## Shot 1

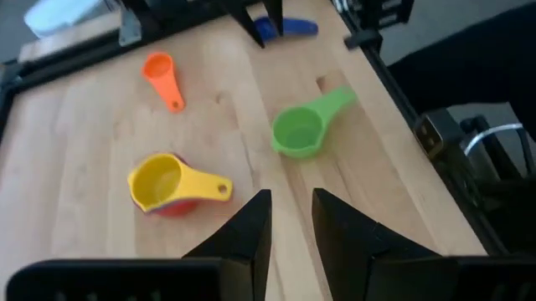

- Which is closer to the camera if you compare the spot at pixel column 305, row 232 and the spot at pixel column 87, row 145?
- The spot at pixel column 305, row 232.
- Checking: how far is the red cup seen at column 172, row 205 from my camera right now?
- Roughly 34.0 cm.
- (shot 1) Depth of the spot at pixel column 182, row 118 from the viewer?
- Roughly 47.2 cm.
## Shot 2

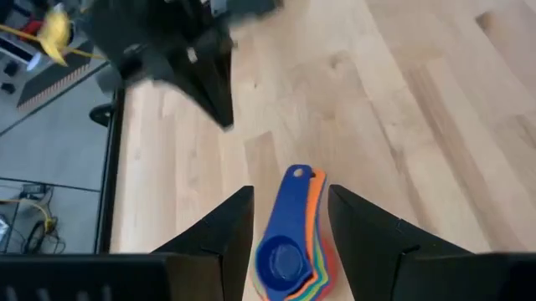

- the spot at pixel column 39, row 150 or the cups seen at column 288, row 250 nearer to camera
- The cups seen at column 288, row 250.
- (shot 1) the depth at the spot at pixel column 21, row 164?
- Roughly 50.9 cm.
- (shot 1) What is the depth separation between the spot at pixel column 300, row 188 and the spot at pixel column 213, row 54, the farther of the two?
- Roughly 16.3 cm.
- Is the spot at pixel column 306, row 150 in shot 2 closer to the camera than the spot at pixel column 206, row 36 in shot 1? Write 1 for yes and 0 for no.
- 1
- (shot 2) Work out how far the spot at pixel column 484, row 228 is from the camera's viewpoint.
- Roughly 24.6 cm.
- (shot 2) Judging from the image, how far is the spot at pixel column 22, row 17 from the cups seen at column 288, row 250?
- Roughly 517.1 cm.
